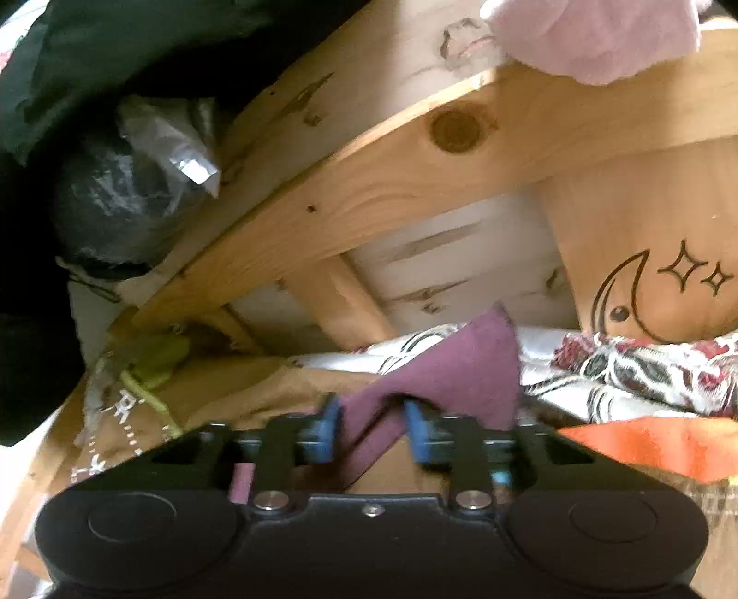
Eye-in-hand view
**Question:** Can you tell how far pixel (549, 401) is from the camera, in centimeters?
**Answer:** About 11.6 cm.

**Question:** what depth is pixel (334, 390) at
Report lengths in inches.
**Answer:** About 8.3 in.

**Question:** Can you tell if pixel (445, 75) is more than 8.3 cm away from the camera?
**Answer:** Yep.

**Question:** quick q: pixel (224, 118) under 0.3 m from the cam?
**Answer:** Yep.

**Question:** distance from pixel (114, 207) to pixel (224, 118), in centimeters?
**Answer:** About 10.3 cm.

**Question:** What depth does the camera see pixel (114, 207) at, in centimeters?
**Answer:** About 15.3 cm.

